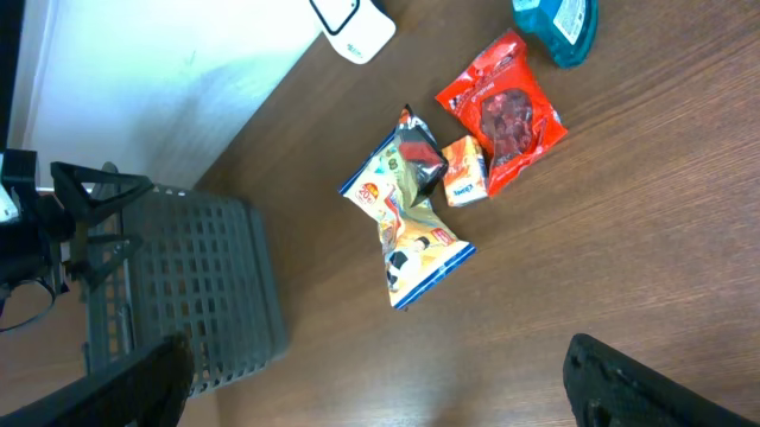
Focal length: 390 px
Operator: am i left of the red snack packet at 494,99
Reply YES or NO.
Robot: YES
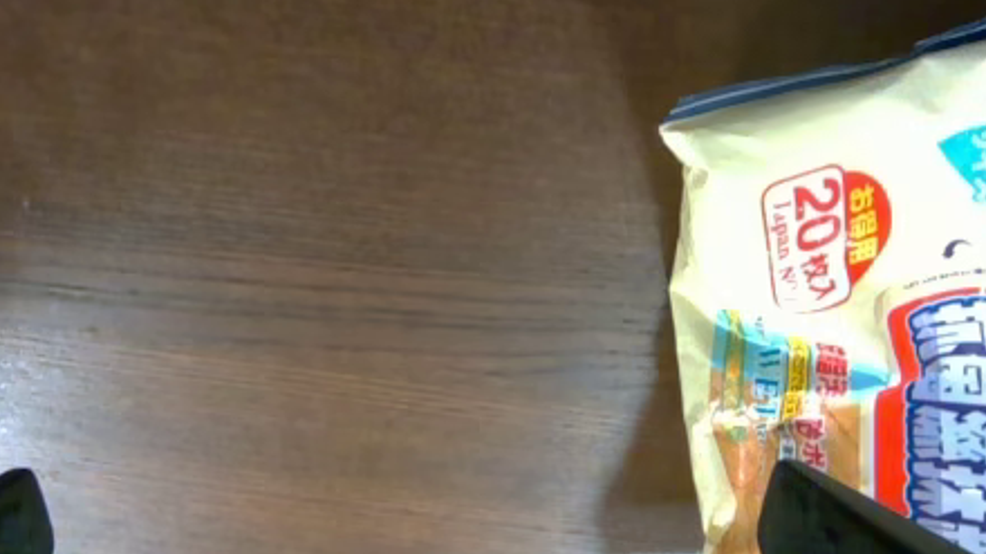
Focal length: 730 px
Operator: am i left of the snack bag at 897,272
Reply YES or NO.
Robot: YES
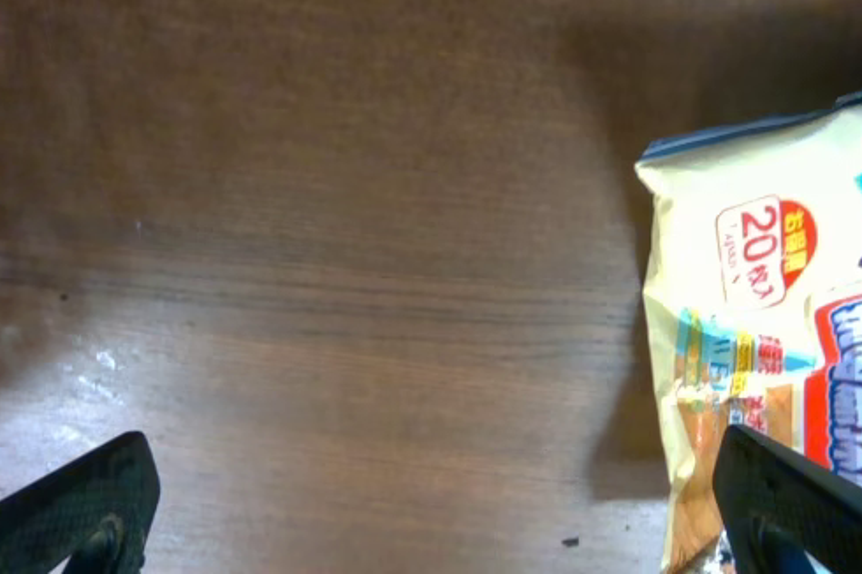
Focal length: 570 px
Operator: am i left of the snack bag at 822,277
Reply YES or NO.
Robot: YES
